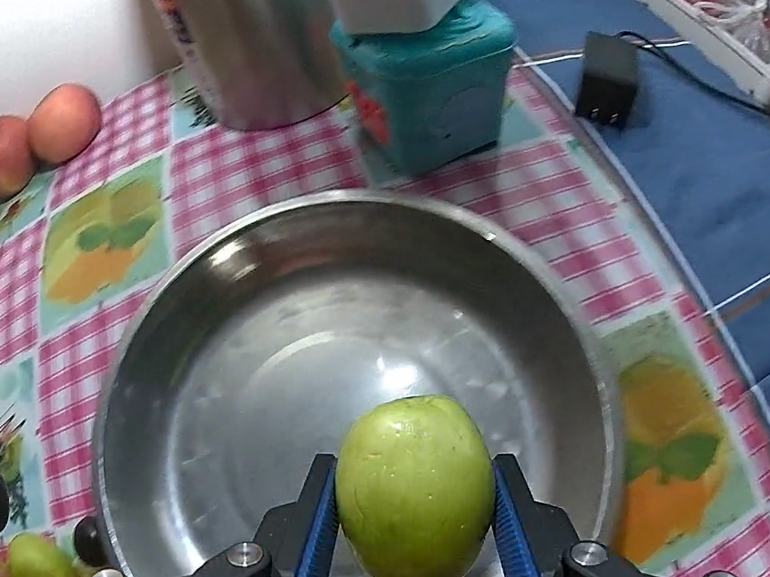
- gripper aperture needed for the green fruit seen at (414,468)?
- Looks like 37 mm.
